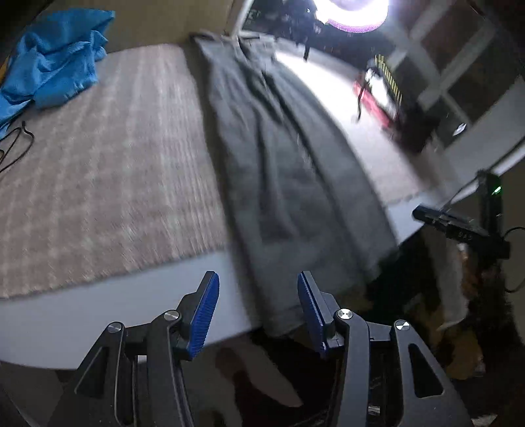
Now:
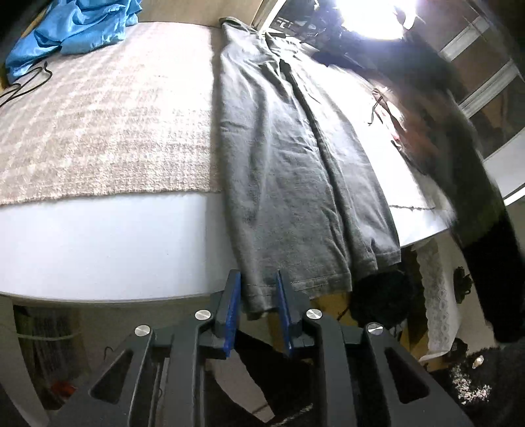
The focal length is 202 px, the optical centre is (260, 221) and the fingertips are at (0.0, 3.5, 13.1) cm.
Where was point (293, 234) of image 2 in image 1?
[306, 261]
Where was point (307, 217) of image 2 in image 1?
[316, 244]
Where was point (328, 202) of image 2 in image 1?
[332, 223]
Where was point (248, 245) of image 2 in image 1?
[267, 279]
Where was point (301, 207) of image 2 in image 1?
[309, 237]
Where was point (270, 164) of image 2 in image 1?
[278, 206]
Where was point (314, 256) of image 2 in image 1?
[326, 274]
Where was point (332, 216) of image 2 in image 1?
[337, 236]
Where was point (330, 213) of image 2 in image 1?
[335, 234]
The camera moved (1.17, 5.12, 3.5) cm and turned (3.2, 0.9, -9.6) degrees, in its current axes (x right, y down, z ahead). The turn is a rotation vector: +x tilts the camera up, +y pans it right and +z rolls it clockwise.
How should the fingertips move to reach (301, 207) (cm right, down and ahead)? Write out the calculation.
Match in image 1: (309, 237)
Lens distortion: small
Without the rotation = (309, 237) rotated by (-3.2, -0.9, 9.6) degrees = (302, 256)
Parallax in y = 256 - 207 = 49 px
Pixels from centre = 256 - 221 = 35 px
Depth = (focal length · move down - pixels from centre · move ahead) / parallax = (202 · 5.12 - 35 · 3.5) / 49 = (1034.24 - 122.5) / 49 = 911.74 / 49 = 18.6 cm
Right of the camera = (x - centre x) · depth / focal length = (301 - 260) · 18.6 / 202 = 3.8 cm
Down from the camera = (y - centre y) · depth / focal length = (207 - 221) · 18.6 / 202 = -1.3 cm
Offset = (right, down, depth) - fingertips = (3.8, -1.3, 18.6) - (0.0, 3.5, 13.1) = (3.8, -4.8, 5.5) cm
Between the fingers? no
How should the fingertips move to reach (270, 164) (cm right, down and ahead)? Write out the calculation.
Match in image 1: (278, 206)
Lens distortion: small
Without the rotation = (278, 206) rotated by (-3.2, -0.9, 9.6) degrees = (276, 220)
Parallax in y = 220 - 164 = 56 px
Pixels from centre = 220 - 221 = -1 px
Depth = (focal length · move down - pixels from centre · move ahead) / parallax = (202 · 5.12 - (-1) · 3.5) / 56 = (1034.24 - (-3.5)) / 56 = 1037.74 / 56 = 18.5 cm
Right of the camera = (x - centre x) · depth / focal length = (270 - 260) · 18.5 / 202 = 0.9 cm
Down from the camera = (y - centre y) · depth / focal length = (164 - 221) · 18.5 / 202 = -5.2 cm
Offset = (right, down, depth) - fingertips = (0.9, -5.2, 18.5) - (0.0, 3.5, 13.1) = (0.9, -8.7, 5.4) cm
Between the fingers? no
